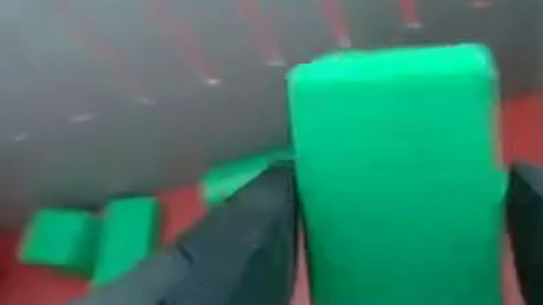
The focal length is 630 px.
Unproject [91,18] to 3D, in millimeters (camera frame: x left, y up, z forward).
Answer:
(68, 52, 249)

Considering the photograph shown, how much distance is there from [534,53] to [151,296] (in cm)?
28.3

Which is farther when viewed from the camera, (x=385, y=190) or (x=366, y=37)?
(x=366, y=37)

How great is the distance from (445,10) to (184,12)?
11.2cm

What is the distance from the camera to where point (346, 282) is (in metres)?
0.10

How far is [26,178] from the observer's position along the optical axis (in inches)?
13.75

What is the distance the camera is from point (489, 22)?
0.28m

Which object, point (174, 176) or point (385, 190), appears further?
point (174, 176)

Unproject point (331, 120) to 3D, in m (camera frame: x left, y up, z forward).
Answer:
(-0.009, 0.005, 0.095)

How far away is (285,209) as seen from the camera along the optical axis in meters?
0.09

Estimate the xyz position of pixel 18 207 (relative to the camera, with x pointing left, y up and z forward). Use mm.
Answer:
(140, -29, 378)

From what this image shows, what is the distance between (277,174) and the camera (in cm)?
9.9

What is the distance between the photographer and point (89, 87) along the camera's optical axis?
28.7 centimetres

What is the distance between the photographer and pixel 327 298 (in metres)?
0.10

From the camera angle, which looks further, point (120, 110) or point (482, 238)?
point (120, 110)

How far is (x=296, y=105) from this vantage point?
0.10 m

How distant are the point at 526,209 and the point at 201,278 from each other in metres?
0.05

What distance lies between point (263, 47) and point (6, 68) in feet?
0.34

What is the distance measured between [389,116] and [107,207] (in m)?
0.31

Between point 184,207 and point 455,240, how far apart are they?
0.29 metres

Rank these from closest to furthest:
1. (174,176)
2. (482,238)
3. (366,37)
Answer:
(482,238), (366,37), (174,176)

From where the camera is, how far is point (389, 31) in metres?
0.27

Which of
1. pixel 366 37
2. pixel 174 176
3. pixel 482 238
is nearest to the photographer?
pixel 482 238
